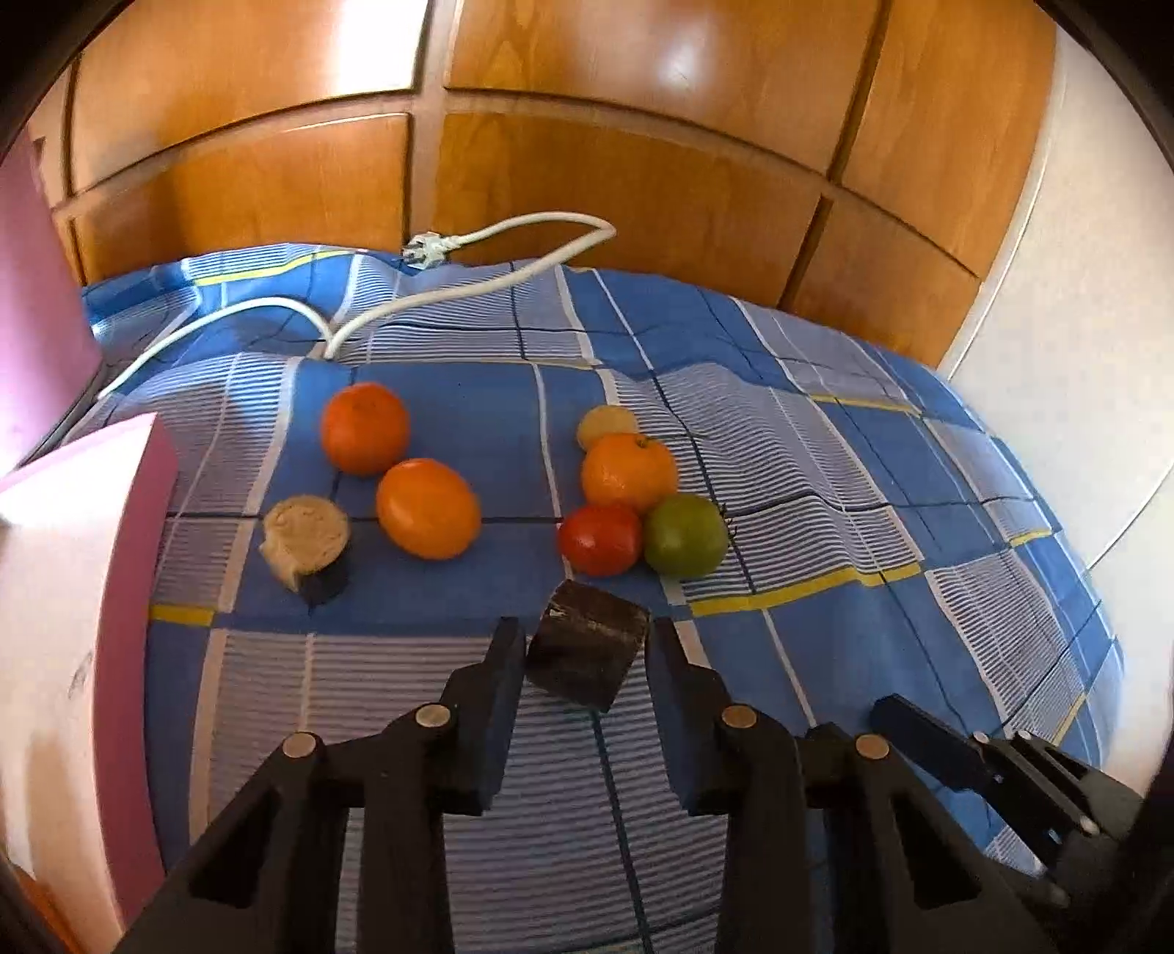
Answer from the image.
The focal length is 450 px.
**If the dark brown chunk at [587, 653] were moved halfway toward the similar tan-topped chunk at [308, 547], would it then be left of the similar tan-topped chunk at [308, 547] in the camera's view?**
No.

**If the plug were picked up and set down right beside the dark brown chunk at [587, 653], would it have moved mostly toward the camera or away from the camera?**
Toward the camera.

**If the image were rotated 90 degrees counterclockwise, would the similar tan-topped chunk at [308, 547] be below or above the dark brown chunk at [587, 653]?**
Below.

**For the pale yellow fruit at [608, 425] to have a smaller x coordinate than the plug, which way must the x-axis increase across the image: left or right?**
Left.

**Cutting the print down the middle and keeping only the left piece, would you still have most of the blue checked cloth at [844, 514]?**
No.

**Facing the lens head-on, would the blue checked cloth at [844, 514] be off to your right or left?**
Left.

